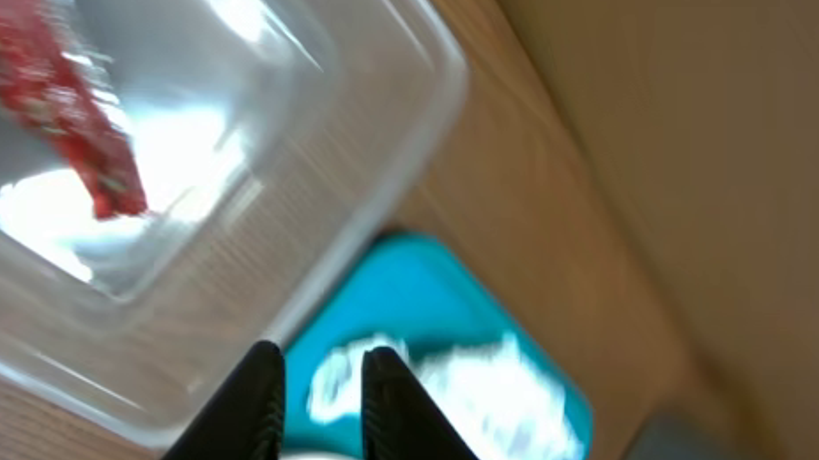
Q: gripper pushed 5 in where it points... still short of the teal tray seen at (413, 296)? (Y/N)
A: Y
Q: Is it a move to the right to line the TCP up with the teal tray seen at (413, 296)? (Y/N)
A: Y
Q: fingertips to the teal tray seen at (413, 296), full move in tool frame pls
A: 2.2 in to the right / 6.6 in down / 8.9 in forward
